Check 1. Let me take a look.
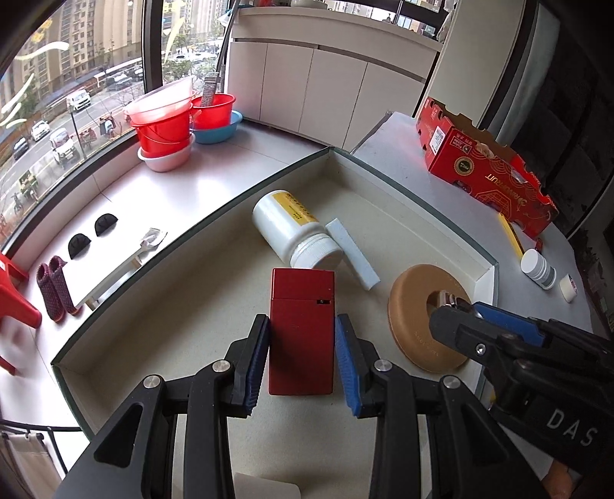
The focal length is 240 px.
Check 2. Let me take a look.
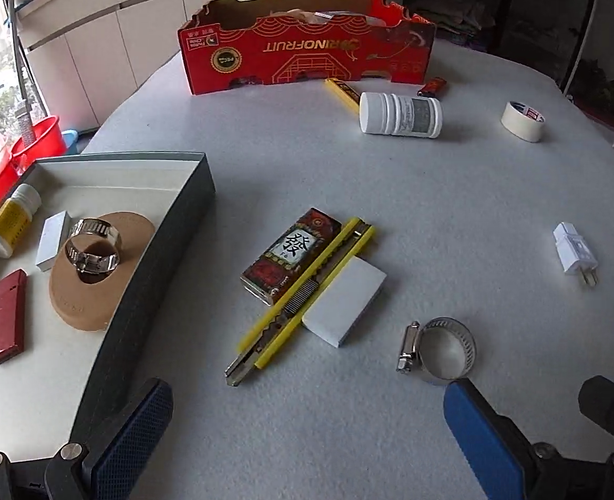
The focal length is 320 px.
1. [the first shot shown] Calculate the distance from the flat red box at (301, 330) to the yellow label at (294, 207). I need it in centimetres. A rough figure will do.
8 cm
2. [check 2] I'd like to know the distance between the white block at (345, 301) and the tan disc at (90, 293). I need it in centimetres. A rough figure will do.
15 cm
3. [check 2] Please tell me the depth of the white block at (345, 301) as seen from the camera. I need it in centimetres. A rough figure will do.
17 cm
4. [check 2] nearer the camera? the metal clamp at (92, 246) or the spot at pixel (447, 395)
The spot at pixel (447, 395)
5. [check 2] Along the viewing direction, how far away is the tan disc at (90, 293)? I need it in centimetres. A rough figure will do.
16 cm
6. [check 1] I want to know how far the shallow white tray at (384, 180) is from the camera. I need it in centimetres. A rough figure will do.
20 cm
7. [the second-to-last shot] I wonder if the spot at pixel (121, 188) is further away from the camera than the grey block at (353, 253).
Yes
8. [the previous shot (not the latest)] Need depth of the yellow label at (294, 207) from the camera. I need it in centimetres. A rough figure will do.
15 cm
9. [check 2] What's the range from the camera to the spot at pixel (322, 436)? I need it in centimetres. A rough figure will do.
13 cm
